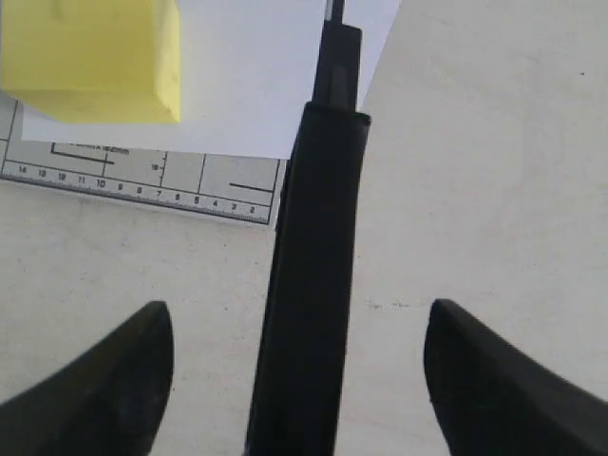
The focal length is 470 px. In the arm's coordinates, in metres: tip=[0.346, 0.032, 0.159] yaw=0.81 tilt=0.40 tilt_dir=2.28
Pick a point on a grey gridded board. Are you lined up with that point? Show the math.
Grey gridded board: at (216, 187)
Where the gripper would land: (284, 271)
Gap right in the picture ≈ -0.038 m
Gap up in the picture ≈ 0.048 m
Picture right, in the arm's axes = (cos(yaw), sin(yaw)) = (cos(0.81), sin(0.81)) = (0.689, 0.724)
Picture up, in the arm's axes = (-sin(yaw), cos(yaw)) = (-0.724, 0.689)
Move = gap right × picture right + gap up × picture up = -0.038 × (0.689, 0.724) + 0.048 × (-0.724, 0.689) = (-0.061, 0.006) m
Target = tip + move = (0.346, 0.032) + (-0.061, 0.006) = (0.285, 0.038) m
Distance to move = √((-0.061)² + 0.006²) = 0.061 m
Lined up (within 0.02 m)? 0.061 ≥ 0.02, so no
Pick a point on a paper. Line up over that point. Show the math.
Paper: at (250, 52)
Where the gripper would land: (284, 271)
Gap right in the picture ≈ -0.021 m
Gap up in the picture ≈ 0.121 m
Picture right, in the arm's axes = (cos(yaw), sin(yaw)) = (cos(0.81), sin(0.81)) = (0.689, 0.724)
Picture up, in the arm's axes = (-sin(yaw), cos(yaw)) = (-0.724, 0.689)
Move = gap right × picture right + gap up × picture up = -0.021 × (0.689, 0.724) + 0.121 × (-0.724, 0.689) = (-0.102, 0.068) m
Target = tip + move = (0.346, 0.032) + (-0.102, 0.068) = (0.244, 0.100) m
Distance to move = √((-0.102)² + 0.068²) = 0.123 m
Lined up before the move (within 0.02 m)? 0.123 ≥ 0.02, so no
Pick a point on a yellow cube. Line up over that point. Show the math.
Yellow cube: at (85, 61)
Where the gripper would land: (284, 271)
Gap right in the picture ≈ -0.083 m
Gap up in the picture ≈ 0.092 m
Picture right, in the arm's axes = (cos(yaw), sin(yaw)) = (cos(0.81), sin(0.81)) = (0.689, 0.724)
Picture up, in the arm's axes = (-sin(yaw), cos(yaw)) = (-0.724, 0.689)
Move = gap right × picture right + gap up × picture up = -0.083 × (0.689, 0.724) + 0.092 × (-0.724, 0.689) = (-0.124, 0.003) m
Target = tip + move = (0.346, 0.032) + (-0.124, 0.003) = (0.222, 0.035) m
Distance to move = √((-0.124)² + 0.003²) = 0.124 m
Lined up before the move (within 0.02 m)? 0.124 ≥ 0.02, so no
